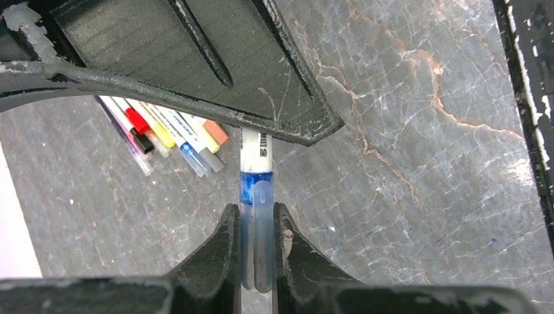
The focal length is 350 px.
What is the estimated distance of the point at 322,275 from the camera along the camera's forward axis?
76 mm

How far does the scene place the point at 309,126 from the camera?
0.386ft

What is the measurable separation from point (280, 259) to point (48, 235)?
603mm

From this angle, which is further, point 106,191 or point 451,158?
point 106,191

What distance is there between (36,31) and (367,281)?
31.3cm

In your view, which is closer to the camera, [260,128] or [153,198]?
[260,128]

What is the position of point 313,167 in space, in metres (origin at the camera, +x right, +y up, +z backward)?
(0.033, -0.010, -0.330)

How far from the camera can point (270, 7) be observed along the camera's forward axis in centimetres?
10.6

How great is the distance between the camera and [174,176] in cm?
40.9

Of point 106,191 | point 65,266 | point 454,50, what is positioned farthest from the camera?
point 65,266

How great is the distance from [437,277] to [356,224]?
7.8 cm

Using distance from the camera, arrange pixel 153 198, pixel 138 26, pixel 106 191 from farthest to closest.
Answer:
pixel 106 191 → pixel 153 198 → pixel 138 26

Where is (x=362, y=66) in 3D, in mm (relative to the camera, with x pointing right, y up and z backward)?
(71, 75, -297)

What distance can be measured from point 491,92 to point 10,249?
0.719m

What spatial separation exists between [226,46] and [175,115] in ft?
0.956

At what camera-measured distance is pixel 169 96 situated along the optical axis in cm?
10.5

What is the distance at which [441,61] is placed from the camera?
27.2cm

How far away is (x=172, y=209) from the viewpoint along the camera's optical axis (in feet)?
1.372

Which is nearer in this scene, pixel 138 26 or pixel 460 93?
pixel 138 26

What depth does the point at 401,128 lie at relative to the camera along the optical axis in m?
0.291

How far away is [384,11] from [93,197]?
1.417 feet

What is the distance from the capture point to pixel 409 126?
288 mm

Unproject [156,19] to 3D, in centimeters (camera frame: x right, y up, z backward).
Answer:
(-3.6, 4.1, -10.5)
